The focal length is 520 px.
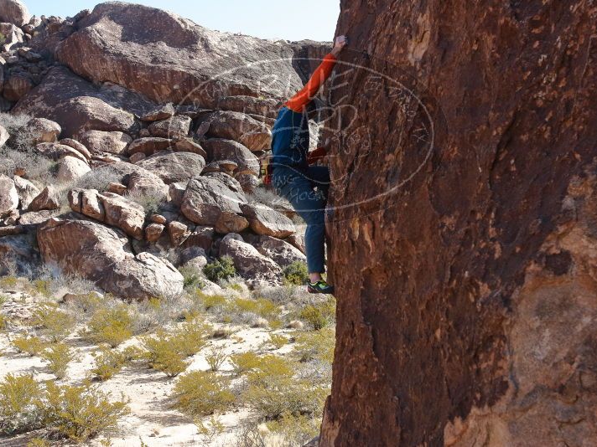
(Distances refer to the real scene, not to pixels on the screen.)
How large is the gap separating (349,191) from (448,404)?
3.86ft

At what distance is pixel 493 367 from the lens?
5.24 feet

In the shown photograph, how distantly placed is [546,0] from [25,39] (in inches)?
1180

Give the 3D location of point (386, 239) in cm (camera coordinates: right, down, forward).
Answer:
(39, 7, 229)

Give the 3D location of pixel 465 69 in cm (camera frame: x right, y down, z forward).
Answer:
(64, -59, 199)

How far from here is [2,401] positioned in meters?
4.87

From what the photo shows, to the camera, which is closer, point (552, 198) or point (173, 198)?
point (552, 198)

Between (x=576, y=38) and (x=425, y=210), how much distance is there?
2.54 feet

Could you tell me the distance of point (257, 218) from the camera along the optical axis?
1544 centimetres

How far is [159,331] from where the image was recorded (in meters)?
7.57

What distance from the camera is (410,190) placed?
85.0 inches

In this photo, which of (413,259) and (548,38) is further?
(413,259)

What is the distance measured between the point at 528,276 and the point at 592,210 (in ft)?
0.83

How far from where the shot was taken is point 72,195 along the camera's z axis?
1366 cm

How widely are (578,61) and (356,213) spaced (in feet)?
3.94

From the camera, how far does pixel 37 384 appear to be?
5.46m

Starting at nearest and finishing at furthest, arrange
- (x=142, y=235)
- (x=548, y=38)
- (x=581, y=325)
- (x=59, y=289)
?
(x=581, y=325) < (x=548, y=38) < (x=59, y=289) < (x=142, y=235)

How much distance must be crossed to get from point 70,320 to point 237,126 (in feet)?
43.6

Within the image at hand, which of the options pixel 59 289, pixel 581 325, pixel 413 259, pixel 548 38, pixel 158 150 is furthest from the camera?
pixel 158 150

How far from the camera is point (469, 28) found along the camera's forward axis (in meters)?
1.99

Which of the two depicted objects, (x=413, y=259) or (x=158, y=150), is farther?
(x=158, y=150)

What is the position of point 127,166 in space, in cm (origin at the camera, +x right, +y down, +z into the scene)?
(-561, -186, 1720)

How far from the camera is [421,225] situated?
2.07 m
